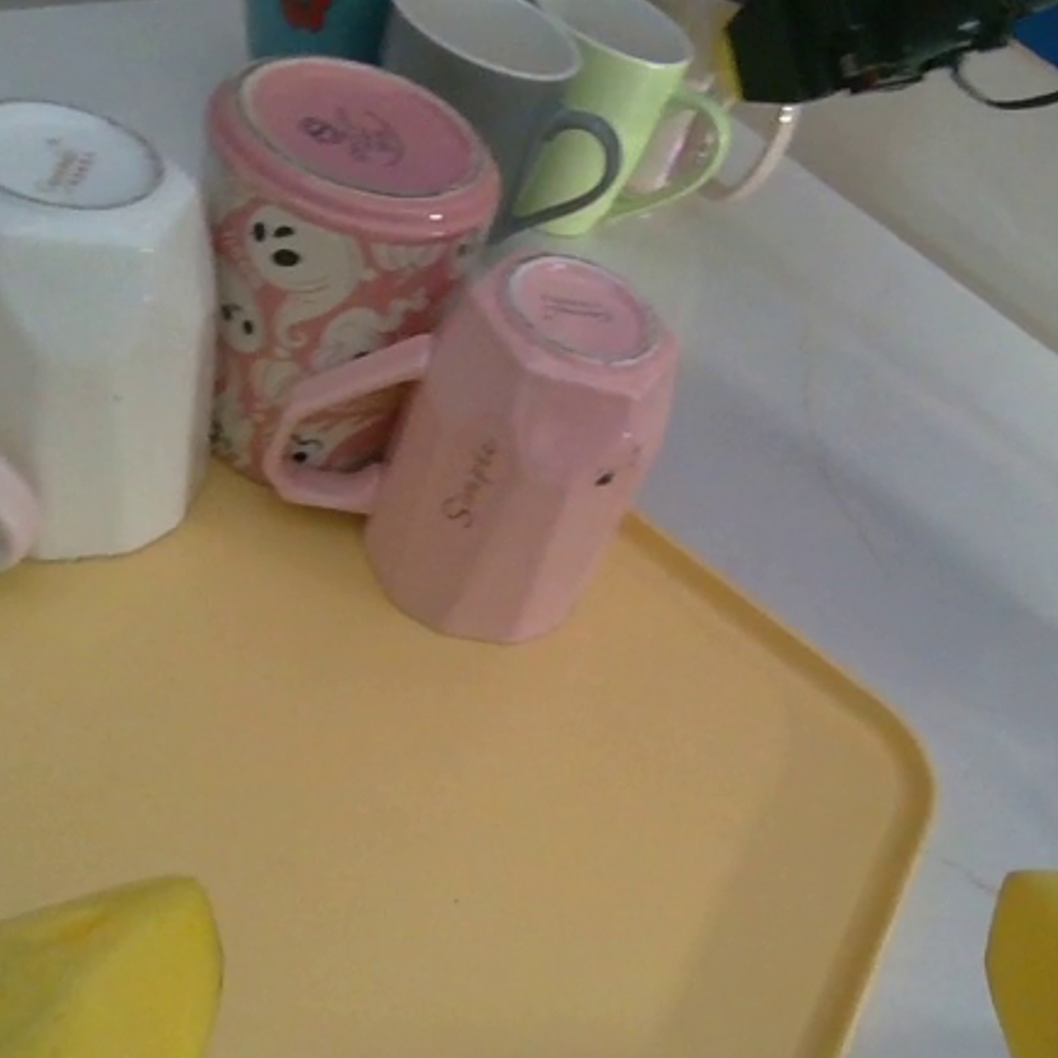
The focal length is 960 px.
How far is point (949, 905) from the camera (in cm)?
33.3
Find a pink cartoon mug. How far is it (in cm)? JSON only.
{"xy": [355, 226], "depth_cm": 26.3}
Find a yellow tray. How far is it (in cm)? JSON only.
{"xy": [538, 910], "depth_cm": 27.6}
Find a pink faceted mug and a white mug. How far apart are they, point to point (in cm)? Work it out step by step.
Pink faceted mug: at (526, 445), depth ≈ 26.6 cm
White mug: at (50, 323), depth ≈ 22.9 cm
Offset in the image plane ≈ 11.5 cm
Depth offset = 26.6 - 22.9 = 3.7 cm
Distance = sqrt(offset in the image plane^2 + depth offset^2) = sqrt(11.5^2 + 3.7^2) = 12.1 cm
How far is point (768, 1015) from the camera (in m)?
0.28
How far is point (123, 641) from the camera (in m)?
0.28
